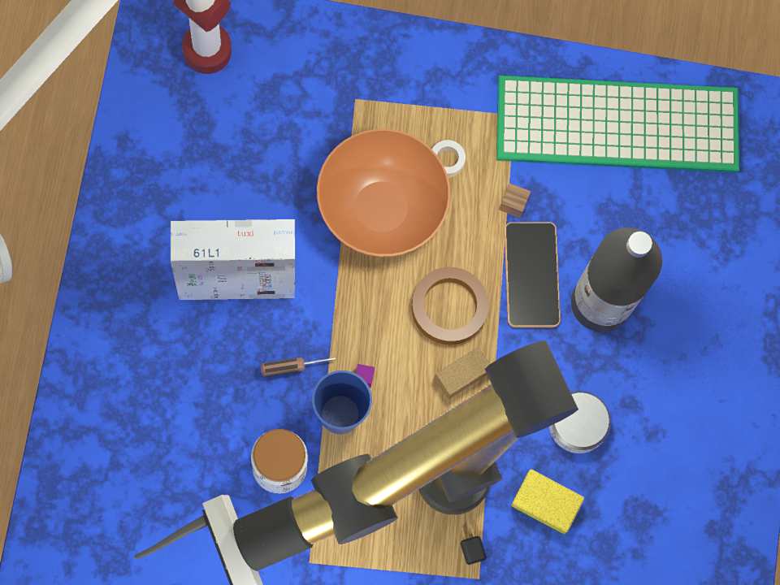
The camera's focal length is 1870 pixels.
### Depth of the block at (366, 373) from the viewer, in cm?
262 centimeters

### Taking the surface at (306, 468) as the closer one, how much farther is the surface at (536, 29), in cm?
107 centimeters

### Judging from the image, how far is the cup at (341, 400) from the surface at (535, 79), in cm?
56 centimeters

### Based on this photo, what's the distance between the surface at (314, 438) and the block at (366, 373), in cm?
12 centimeters

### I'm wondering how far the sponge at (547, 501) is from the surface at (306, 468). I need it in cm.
34 centimeters

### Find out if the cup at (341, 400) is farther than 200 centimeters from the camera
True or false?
true

